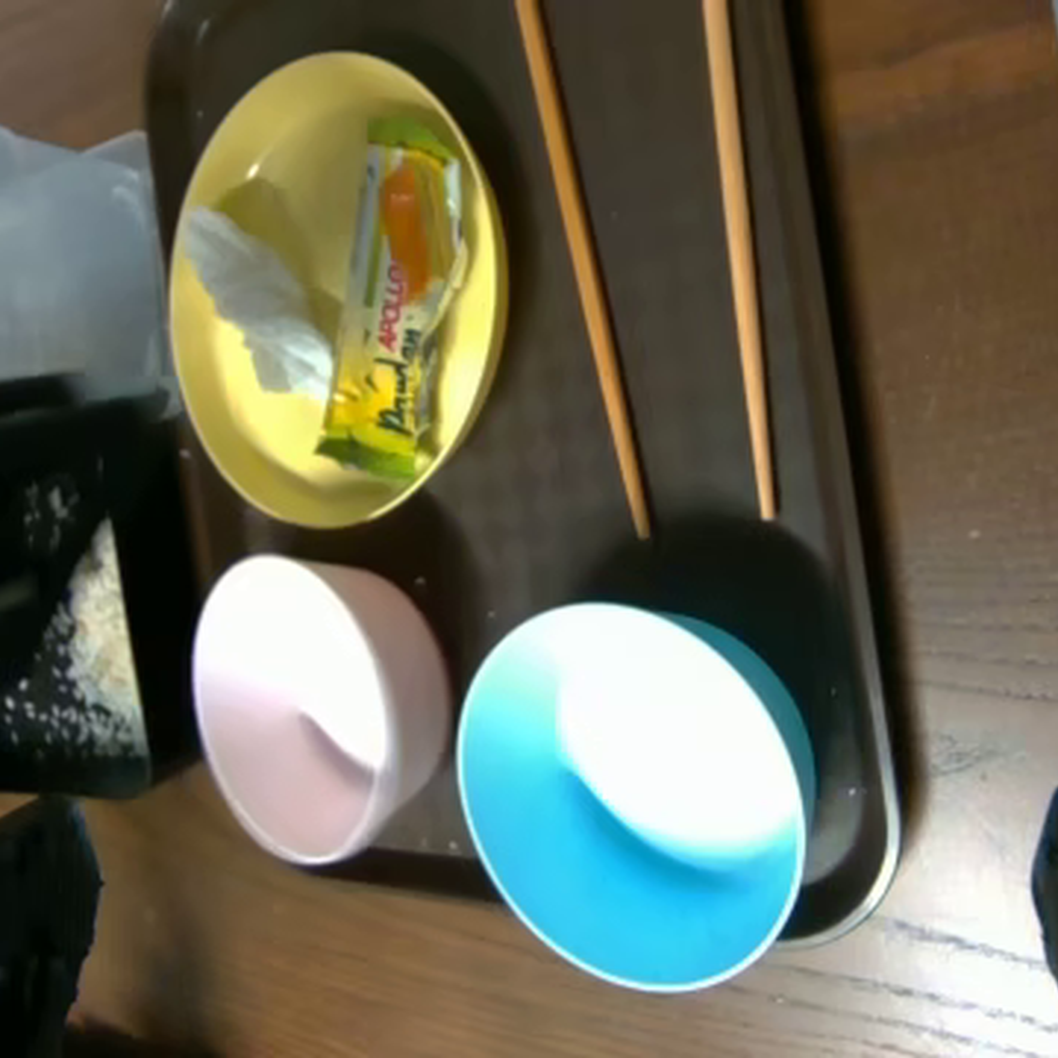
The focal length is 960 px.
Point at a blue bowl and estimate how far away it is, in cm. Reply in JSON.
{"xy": [656, 921], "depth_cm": 31.1}
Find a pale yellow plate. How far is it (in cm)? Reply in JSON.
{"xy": [283, 157], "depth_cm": 39.9}
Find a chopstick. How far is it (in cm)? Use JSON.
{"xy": [609, 351], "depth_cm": 32.5}
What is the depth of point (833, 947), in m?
0.304
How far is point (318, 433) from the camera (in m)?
0.407
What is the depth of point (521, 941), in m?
0.375
